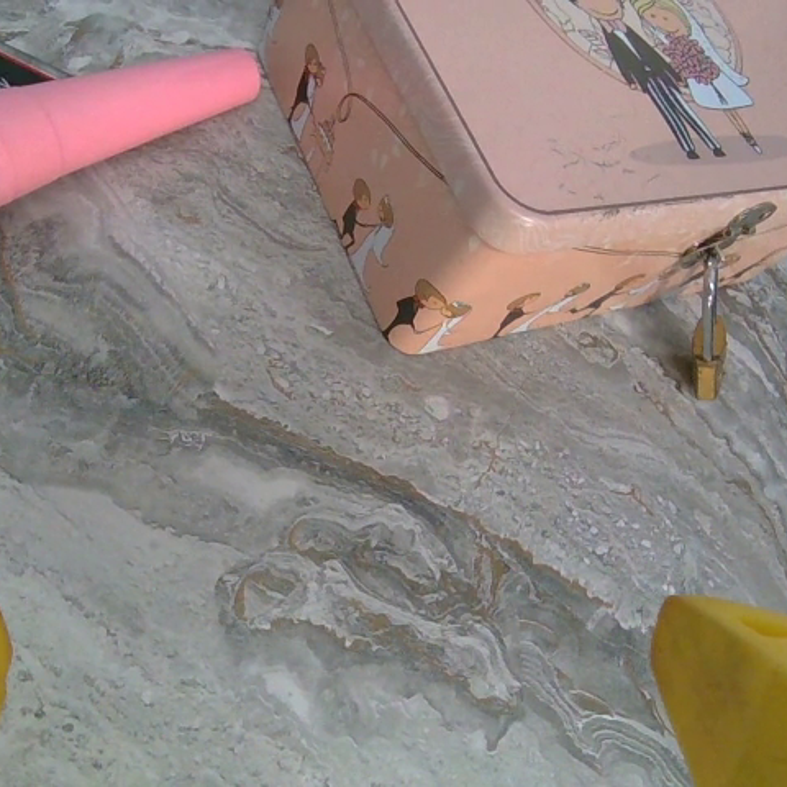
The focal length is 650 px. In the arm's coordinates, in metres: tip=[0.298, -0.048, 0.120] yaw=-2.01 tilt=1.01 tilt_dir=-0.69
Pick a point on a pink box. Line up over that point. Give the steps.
Pink box: pixel (558, 156)
Spot straight below the gripper: (181, 684)
Error right in the picture: about 0.084 m
Error up in the picture: about 0.144 m
Picture right, in the arm's axes = (cos(yaw), sin(yaw)) = (cos(-2.01), sin(-2.01)) = (-0.425, -0.905)
Picture up, in the arm's axes = (-sin(yaw), cos(yaw)) = (0.905, -0.425)
Move = error right * picture right + error up * picture up = 0.084 * (-0.425, -0.905) + 0.144 * (0.905, -0.425) = (0.095, -0.137) m
Target = tip + move = (0.298, -0.048) + (0.095, -0.137) = (0.393, -0.185) m
Distance to move = sqrt(0.095^2 + (-0.137)^2) = 0.167 m
Lined up to begin with (within 0.02 m)? 0.167 >= 0.02, so no
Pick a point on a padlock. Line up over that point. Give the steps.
Padlock: pixel (710, 358)
Spot straight below the gripper: (181, 684)
Error right in the picture: about 0.209 m
Error up in the picture: about 0.133 m
Picture right, in the arm's axes = (cos(yaw), sin(yaw)) = (cos(-2.01), sin(-2.01)) = (-0.425, -0.905)
Picture up, in the arm's axes = (-sin(yaw), cos(yaw)) = (0.905, -0.425)
Move = error right * picture right + error up * picture up = 0.209 * (-0.425, -0.905) + 0.133 * (0.905, -0.425) = (0.032, -0.246) m
Target = tip + move = (0.298, -0.048) + (0.032, -0.246) = (0.330, -0.294) m
Distance to move = sqrt(0.032^2 + (-0.246)^2) = 0.248 m
Lined up to begin with (within 0.02 m)? 0.248 >= 0.02, so no
